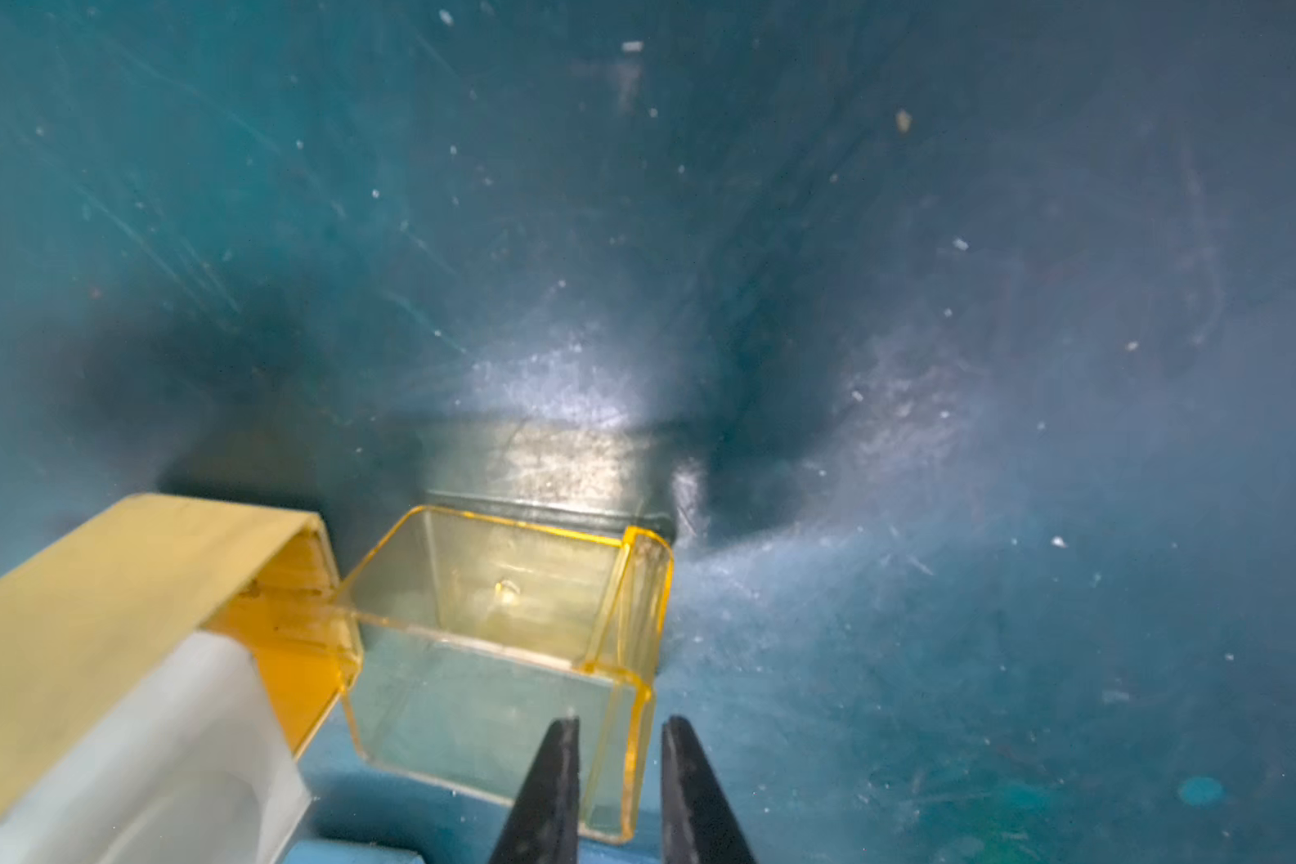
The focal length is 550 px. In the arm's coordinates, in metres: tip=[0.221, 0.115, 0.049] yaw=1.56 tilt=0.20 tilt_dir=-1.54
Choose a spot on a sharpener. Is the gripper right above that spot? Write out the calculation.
Sharpener: at (19, 682)
Where the gripper would land: (637, 586)
Gap right in the image ≈ -0.101 m
Gap up in the image ≈ 0.010 m, after correcting for the viewing angle (in raw pixels, the point is below the landing spot)
Image right, in the arm's axes = (cos(yaw), sin(yaw)) = (cos(1.56), sin(1.56)) = (0.011, 1.000)
Image up, in the arm's axes = (-sin(yaw), cos(yaw)) = (-1.000, 0.011)
Move = gap right × image right + gap up × image up = -0.101 × (0.011, 1.000) + 0.010 × (-1.000, 0.011) = (-0.011, -0.101) m
Target = tip + move = (0.221, 0.115) + (-0.011, -0.101) = (0.210, 0.014) m
Distance to move = √((-0.011)² + (-0.101)²) = 0.102 m
Lined up (within 0.02 m)? 0.102 ≥ 0.02, so no
